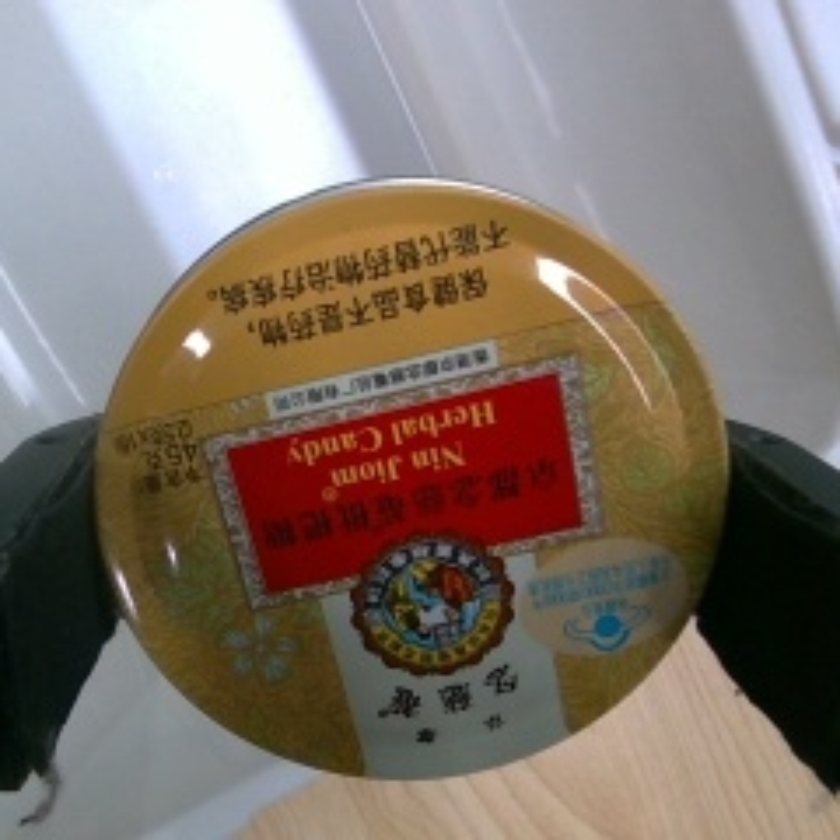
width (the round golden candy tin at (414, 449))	6.5 cm
